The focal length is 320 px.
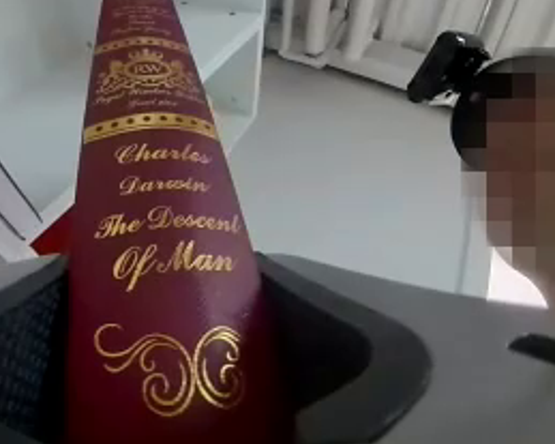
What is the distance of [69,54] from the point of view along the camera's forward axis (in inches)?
17.26

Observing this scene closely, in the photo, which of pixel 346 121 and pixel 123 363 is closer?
pixel 123 363

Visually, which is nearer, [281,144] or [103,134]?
[103,134]

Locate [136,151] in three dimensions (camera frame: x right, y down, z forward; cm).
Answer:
(-4.6, -2.1, 9.9)

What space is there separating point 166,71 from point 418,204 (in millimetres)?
1220

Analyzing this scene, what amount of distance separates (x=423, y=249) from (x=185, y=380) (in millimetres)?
1145

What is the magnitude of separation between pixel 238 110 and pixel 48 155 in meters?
0.57

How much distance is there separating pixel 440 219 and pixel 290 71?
917 mm

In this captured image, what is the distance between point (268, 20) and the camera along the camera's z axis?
136.0 cm

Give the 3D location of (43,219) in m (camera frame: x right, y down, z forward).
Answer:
(-0.259, 0.016, 0.318)

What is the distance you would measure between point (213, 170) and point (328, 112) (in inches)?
53.81

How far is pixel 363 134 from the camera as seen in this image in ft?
4.40

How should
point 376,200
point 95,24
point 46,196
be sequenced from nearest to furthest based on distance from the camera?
point 46,196, point 95,24, point 376,200

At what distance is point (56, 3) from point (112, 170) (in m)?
0.51

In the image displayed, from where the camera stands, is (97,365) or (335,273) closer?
(97,365)

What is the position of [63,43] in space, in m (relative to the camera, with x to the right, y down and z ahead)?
(-0.365, -0.293, 0.416)

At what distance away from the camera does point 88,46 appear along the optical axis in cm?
42.5

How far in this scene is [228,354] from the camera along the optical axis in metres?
0.09

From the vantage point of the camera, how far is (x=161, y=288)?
0.294 feet

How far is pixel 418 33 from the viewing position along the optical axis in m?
1.45

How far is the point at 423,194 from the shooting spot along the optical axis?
1.23 m

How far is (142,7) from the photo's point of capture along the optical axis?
0.387 ft

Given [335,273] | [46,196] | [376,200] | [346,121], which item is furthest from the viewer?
[346,121]
